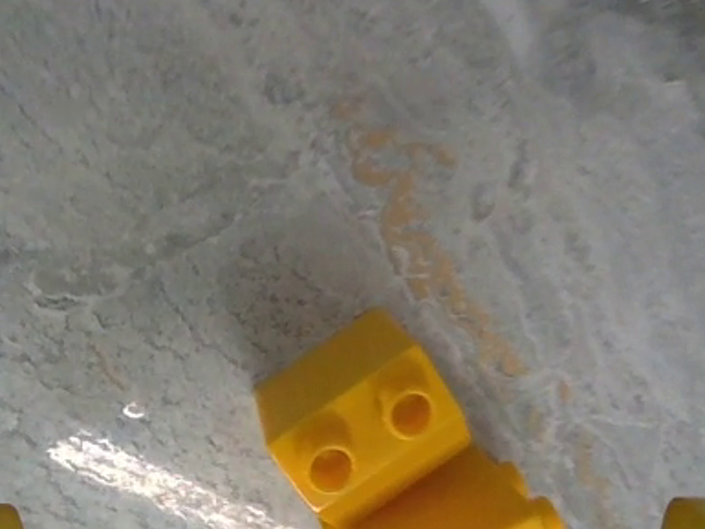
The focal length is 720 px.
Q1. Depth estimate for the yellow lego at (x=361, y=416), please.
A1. 4.8in

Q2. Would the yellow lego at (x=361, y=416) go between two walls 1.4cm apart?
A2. no

